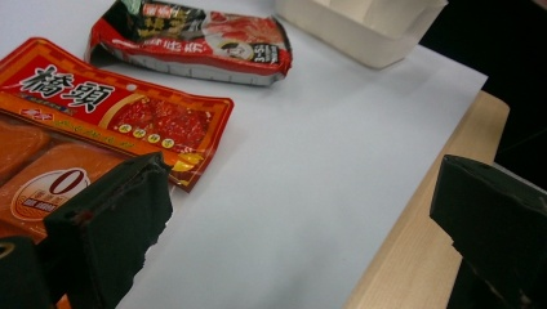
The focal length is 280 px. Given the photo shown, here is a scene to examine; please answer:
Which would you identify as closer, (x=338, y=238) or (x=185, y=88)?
(x=338, y=238)

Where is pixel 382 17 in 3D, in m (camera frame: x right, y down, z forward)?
(0.184, -0.233, 0.470)

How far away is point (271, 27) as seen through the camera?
338 millimetres

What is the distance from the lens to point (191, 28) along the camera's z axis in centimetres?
32.0

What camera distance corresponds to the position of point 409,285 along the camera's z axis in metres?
0.199

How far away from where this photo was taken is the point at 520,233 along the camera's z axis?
0.063 metres

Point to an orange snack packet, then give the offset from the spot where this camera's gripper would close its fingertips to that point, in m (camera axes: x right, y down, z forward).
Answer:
[97, 122], offset (-0.140, -0.031, 0.092)

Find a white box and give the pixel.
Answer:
[368, 26]

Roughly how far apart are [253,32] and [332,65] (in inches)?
5.12

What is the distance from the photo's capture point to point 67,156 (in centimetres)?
17.0

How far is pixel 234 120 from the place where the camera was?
10.13 inches

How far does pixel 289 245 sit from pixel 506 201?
133 mm

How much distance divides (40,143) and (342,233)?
20.4 cm

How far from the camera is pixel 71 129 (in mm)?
191

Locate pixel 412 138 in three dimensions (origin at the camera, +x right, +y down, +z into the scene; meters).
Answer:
(0.150, -0.018, 0.302)

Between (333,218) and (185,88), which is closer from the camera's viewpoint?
(333,218)

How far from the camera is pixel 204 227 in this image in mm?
177

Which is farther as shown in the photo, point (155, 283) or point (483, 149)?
point (483, 149)

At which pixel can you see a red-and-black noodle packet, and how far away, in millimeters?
(200, 39), 293 millimeters

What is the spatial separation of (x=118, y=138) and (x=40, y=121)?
51 mm
